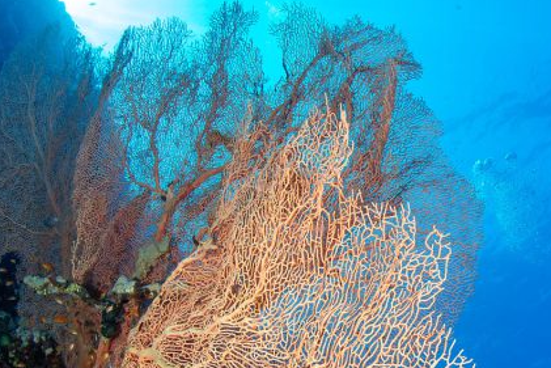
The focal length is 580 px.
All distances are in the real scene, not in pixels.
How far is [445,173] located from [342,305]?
3651 mm

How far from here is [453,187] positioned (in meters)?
6.72

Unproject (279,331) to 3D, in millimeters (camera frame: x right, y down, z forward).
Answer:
(44, 969, 3679)

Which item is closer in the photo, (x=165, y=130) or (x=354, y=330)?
(x=354, y=330)

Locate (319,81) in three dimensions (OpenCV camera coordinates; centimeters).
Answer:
(56, -113, 678)

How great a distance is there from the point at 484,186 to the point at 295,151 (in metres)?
39.3

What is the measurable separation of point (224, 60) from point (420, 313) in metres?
4.43

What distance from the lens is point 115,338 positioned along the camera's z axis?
4.79m

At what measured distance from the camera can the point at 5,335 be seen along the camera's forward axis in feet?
19.4

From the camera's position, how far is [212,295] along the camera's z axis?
3.92 m

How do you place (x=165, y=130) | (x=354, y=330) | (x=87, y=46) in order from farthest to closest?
(x=87, y=46) → (x=165, y=130) → (x=354, y=330)

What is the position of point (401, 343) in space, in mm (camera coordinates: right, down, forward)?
(824, 1033, 3570)

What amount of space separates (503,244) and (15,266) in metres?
45.9

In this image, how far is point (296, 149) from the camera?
4.08 m

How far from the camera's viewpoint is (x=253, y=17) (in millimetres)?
7816

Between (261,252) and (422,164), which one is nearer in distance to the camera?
(261,252)

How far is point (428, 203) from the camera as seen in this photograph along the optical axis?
668 centimetres

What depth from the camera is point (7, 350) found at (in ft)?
18.8

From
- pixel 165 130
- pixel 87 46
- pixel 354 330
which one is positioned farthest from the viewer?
pixel 87 46

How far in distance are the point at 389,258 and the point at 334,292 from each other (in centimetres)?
43

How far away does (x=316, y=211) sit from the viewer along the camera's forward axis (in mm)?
3765

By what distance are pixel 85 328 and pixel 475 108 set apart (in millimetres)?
32495

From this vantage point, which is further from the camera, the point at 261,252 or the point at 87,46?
the point at 87,46
